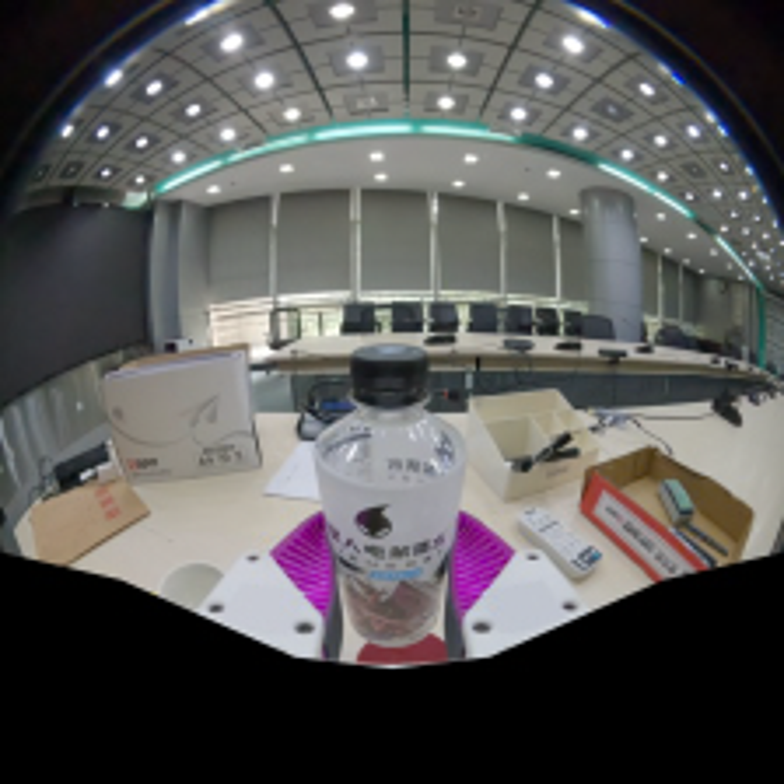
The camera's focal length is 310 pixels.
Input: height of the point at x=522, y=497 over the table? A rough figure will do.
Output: The point at x=522, y=497 is 0 centimetres above the table.
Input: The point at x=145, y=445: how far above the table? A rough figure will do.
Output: Relative to the table, the height of the point at x=145, y=445 is 9 centimetres.
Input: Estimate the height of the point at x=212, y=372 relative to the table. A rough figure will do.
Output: Measured up from the table, the point at x=212, y=372 is at 20 centimetres.
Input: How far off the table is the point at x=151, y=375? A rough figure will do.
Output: The point at x=151, y=375 is 21 centimetres above the table.
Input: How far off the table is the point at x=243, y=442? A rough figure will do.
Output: Measured up from the table, the point at x=243, y=442 is at 6 centimetres.
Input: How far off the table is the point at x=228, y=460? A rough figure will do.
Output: Measured up from the table, the point at x=228, y=460 is at 3 centimetres.
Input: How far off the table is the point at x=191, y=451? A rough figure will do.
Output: Measured up from the table, the point at x=191, y=451 is at 6 centimetres.
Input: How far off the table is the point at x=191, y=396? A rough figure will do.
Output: Relative to the table, the height of the point at x=191, y=396 is 16 centimetres.
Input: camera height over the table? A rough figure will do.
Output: The lens's height over the table is 30 centimetres.
